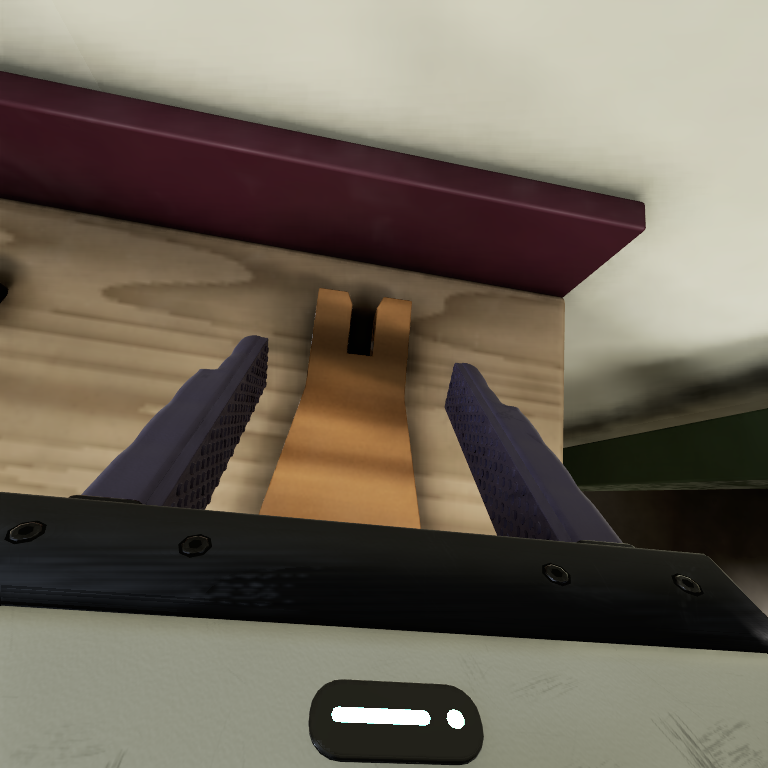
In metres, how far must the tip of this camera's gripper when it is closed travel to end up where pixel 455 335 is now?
0.075

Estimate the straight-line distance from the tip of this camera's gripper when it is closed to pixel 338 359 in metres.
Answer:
0.022

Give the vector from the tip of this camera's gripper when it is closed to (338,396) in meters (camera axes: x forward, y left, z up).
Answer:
(0.012, 0.011, -0.011)

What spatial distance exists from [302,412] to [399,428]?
4.8cm

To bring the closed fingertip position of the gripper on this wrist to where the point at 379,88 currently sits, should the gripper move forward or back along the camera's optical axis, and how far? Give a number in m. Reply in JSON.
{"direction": "back", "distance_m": 0.034}

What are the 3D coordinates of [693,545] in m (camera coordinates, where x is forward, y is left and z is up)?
(1.083, -0.757, -0.395)

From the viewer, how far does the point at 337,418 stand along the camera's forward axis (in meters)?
0.217

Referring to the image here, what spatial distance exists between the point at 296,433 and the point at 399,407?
5.2cm

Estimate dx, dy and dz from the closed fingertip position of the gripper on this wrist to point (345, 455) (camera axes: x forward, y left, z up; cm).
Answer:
(0.5, 0.7, -3.9)

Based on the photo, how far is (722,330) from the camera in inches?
13.25

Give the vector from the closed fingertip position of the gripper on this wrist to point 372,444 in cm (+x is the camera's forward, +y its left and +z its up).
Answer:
(0.8, -0.6, -3.4)

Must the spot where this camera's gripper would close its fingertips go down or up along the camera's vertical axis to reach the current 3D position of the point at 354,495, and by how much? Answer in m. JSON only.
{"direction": "down", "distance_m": 0.057}

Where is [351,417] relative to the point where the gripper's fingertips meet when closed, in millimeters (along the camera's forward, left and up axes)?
(10, 5, -21)

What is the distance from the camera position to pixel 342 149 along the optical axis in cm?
19.4

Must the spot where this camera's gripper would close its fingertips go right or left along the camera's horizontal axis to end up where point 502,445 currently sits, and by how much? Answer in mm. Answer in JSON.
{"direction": "right", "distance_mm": 48}

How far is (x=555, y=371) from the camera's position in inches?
10.20

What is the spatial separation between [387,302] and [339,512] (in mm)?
110

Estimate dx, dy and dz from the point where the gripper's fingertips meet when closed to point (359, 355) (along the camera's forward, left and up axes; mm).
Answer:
(18, 1, 10)

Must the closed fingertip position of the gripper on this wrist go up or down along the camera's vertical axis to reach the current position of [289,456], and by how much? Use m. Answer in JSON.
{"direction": "down", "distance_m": 0.039}

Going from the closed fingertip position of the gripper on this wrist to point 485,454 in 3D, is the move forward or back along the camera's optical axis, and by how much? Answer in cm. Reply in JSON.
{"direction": "back", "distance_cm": 5.7}
